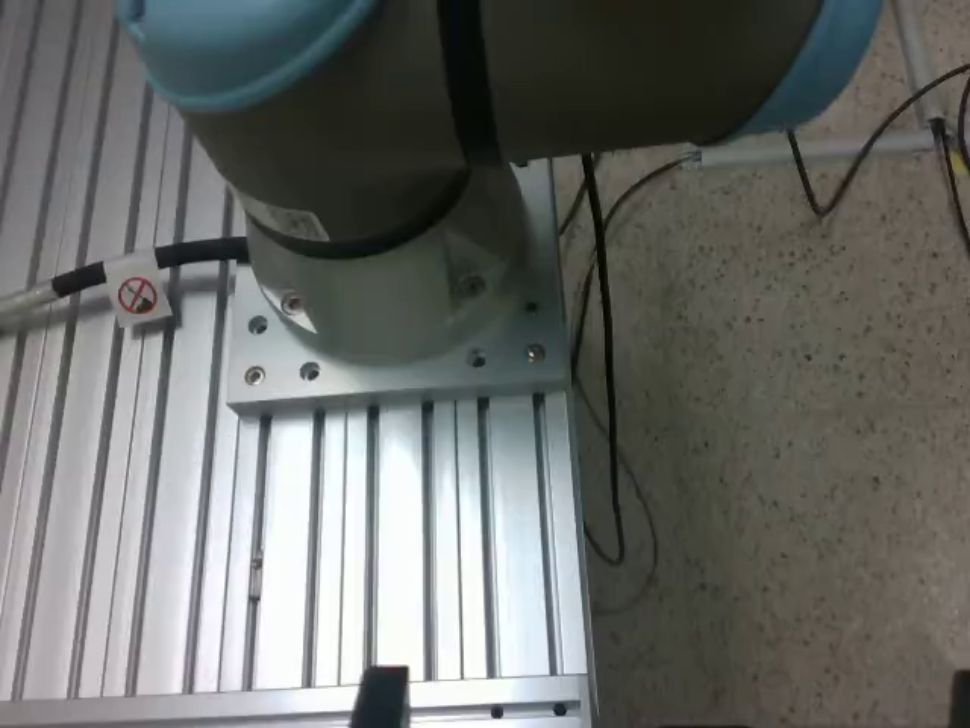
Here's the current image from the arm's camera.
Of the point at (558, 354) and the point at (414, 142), the point at (414, 142) is higher.
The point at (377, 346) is 0.043 m above the table.
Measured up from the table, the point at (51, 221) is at 0.000 m.
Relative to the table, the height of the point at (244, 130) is 0.225 m.
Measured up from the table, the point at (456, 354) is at 0.025 m.
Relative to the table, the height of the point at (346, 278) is 0.105 m.
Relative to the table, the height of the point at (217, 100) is 0.238 m.
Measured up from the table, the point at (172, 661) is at 0.000 m.
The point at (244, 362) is 0.026 m above the table.
